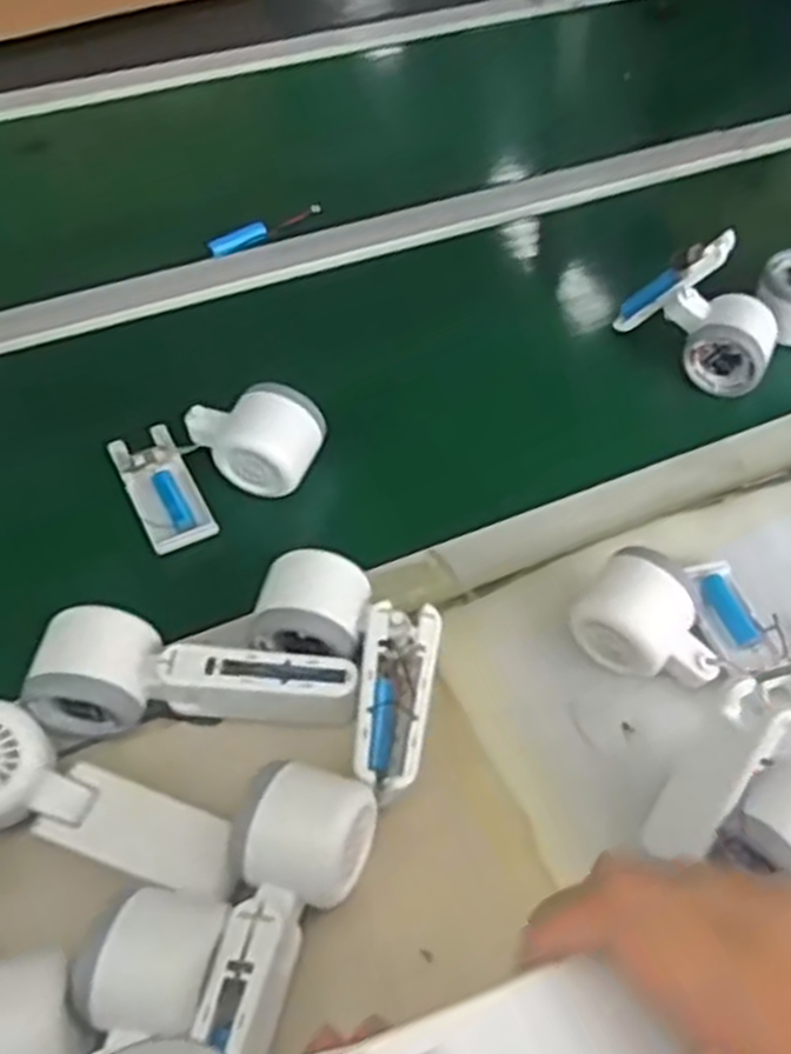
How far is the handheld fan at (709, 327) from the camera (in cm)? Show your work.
Edges: (613, 329), (735, 235)
Actual size ≈ 11.7 cm
Size in the image = √((735 - 613)² + (329 - 235)²) = 154 px
Focal length ≈ 930 px
Distance from the camera = focal length · actual size / size in the image = 930 · 11.7 / 154 = 70.7 cm
